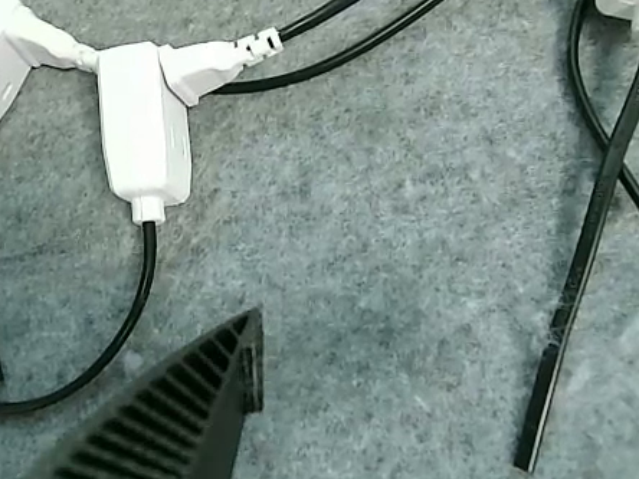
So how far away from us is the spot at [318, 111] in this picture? 0.215 m
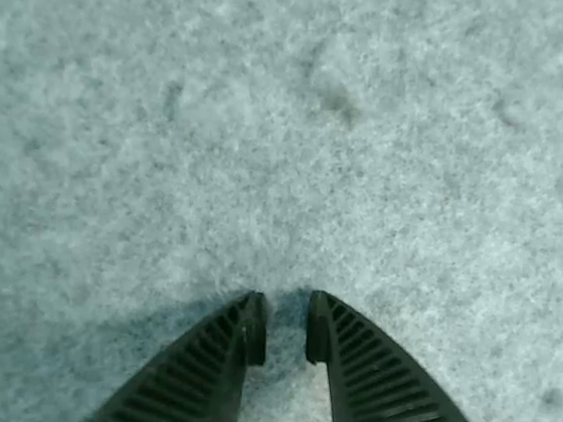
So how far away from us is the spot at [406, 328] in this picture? 0.126 m
